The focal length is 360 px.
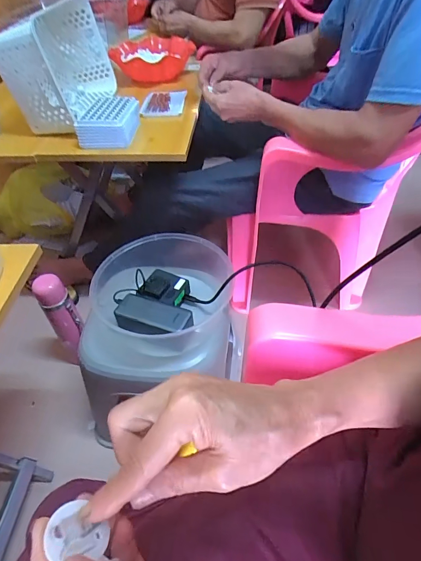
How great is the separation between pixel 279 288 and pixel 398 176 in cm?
42.7

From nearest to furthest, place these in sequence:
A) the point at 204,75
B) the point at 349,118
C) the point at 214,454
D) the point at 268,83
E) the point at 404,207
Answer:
the point at 214,454 < the point at 349,118 < the point at 204,75 < the point at 268,83 < the point at 404,207

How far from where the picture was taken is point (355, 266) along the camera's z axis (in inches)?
36.98

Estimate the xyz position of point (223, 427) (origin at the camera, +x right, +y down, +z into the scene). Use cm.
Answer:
(0.7, 7.9, 19.3)

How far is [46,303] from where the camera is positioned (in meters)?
0.771

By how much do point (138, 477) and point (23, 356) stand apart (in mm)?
869

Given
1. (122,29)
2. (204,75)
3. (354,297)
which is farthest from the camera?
(122,29)

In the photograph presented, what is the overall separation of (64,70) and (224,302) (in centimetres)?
74.4

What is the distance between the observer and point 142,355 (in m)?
0.594

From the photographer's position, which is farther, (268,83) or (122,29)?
(122,29)

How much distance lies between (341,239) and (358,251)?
69mm

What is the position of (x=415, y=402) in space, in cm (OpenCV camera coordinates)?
(16.2, 9.7, 28.1)

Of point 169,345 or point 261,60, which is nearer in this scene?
point 169,345

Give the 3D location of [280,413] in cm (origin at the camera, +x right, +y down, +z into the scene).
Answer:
(4.1, 7.8, 20.7)

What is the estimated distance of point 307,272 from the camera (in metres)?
1.115

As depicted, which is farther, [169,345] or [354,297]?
[354,297]

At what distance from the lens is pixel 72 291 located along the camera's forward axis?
107.8cm

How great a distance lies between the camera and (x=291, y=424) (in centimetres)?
20.7

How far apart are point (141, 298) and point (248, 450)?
0.465 metres

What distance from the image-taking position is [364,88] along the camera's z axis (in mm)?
673

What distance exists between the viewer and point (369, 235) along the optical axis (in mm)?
891

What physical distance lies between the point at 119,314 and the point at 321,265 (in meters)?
0.712

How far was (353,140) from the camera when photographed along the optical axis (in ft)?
1.890
